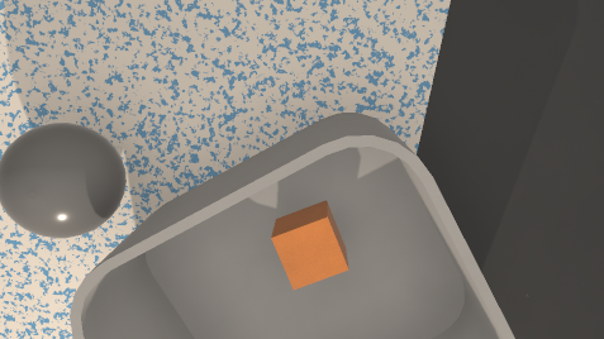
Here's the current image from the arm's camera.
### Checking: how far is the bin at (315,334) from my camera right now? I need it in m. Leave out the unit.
0.298

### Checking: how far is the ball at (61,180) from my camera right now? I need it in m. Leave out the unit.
0.229

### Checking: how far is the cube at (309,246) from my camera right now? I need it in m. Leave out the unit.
0.254

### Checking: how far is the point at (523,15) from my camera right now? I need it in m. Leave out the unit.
0.259

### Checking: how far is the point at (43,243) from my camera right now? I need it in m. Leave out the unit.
0.294

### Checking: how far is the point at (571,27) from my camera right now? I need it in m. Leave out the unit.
0.259

